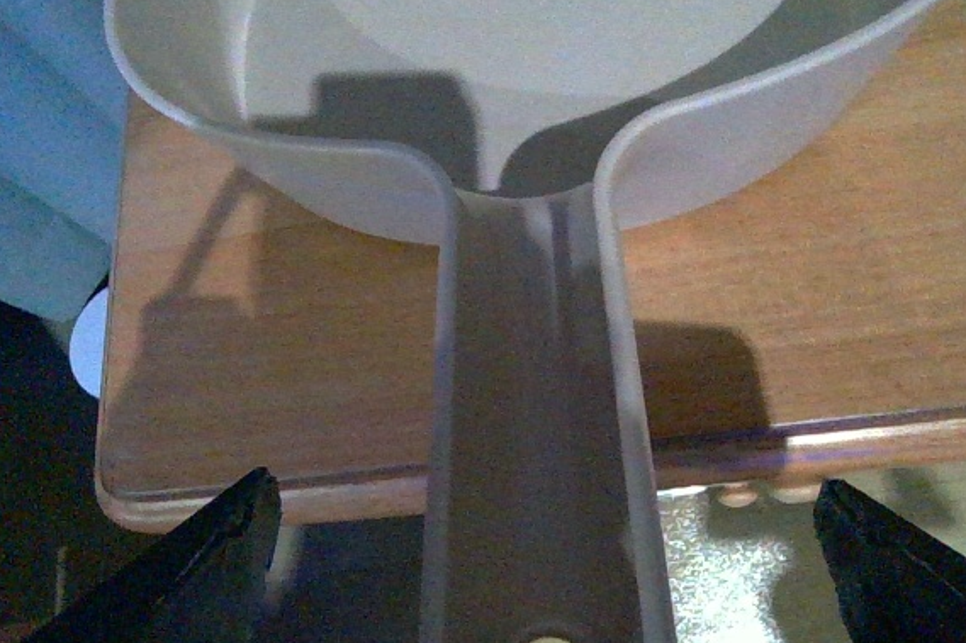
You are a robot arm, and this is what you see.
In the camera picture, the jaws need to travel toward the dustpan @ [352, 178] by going up.
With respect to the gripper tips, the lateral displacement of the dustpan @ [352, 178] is 36 mm to the left.
